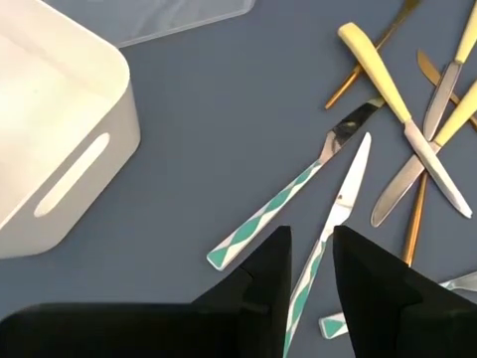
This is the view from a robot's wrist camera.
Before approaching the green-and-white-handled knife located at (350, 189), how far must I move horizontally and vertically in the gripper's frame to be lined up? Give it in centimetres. Right by 5 centimetres, down by 4 centimetres
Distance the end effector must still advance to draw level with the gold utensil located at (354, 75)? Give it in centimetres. 23 centimetres
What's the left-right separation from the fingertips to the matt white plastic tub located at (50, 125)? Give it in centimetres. Left by 18 centimetres
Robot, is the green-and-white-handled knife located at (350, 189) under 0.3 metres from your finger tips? Yes
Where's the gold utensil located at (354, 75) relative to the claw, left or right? Right
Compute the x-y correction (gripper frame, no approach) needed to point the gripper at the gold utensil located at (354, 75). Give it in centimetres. Right by 6 centimetres, up by 5 centimetres
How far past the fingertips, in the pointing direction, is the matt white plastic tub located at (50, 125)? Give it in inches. 6 inches
